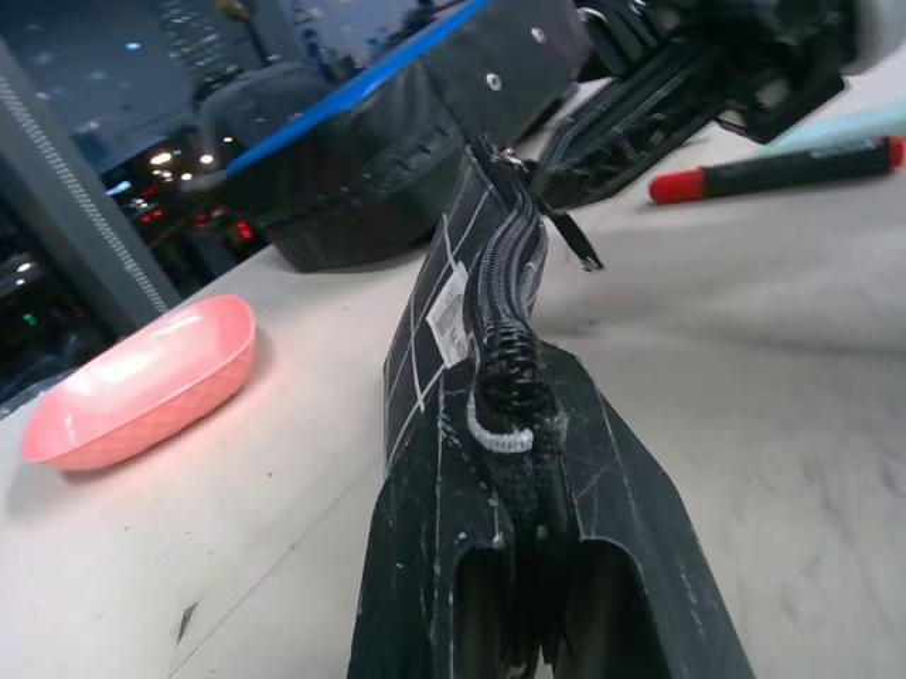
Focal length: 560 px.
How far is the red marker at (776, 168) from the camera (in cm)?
32.9
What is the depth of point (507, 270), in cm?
9.4
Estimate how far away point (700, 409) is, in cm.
19.9
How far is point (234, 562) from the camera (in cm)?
23.4
